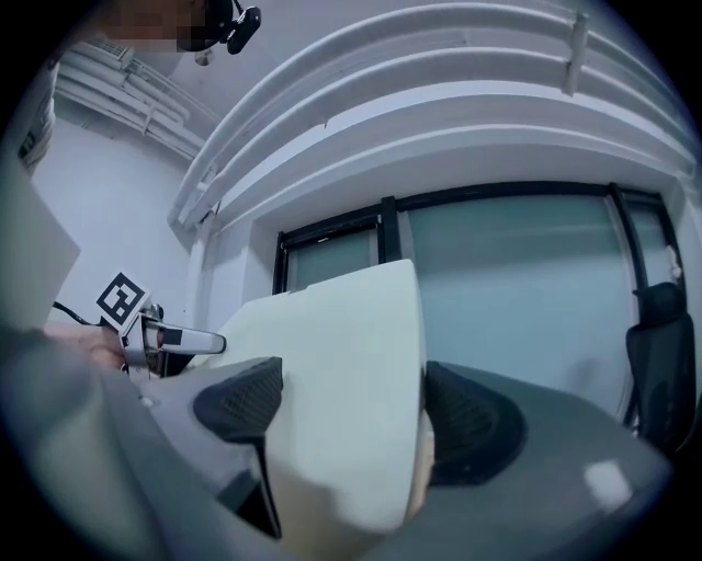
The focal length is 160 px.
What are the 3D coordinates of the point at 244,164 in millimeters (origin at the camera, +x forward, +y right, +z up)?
(768, -658, 690)

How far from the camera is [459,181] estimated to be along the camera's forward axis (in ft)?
2.401

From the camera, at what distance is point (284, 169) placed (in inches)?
35.65

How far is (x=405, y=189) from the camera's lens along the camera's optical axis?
32.99 inches

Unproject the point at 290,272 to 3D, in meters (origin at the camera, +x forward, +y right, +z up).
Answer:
(1.285, -0.514, 0.061)

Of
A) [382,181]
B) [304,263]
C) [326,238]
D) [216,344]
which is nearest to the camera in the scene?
[216,344]

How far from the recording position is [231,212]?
4.126ft

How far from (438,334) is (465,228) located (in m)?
0.591

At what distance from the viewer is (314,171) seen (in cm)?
90.7

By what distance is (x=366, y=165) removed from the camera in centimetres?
71.8

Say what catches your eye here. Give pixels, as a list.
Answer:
- folder (340, 361)

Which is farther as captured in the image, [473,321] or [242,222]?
[242,222]

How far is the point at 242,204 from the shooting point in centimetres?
118.0

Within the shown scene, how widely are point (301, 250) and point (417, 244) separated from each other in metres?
0.880

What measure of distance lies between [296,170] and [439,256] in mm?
1013

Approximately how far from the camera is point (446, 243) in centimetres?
82.3

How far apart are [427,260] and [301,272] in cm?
90.0

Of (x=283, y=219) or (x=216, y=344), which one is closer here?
(x=216, y=344)
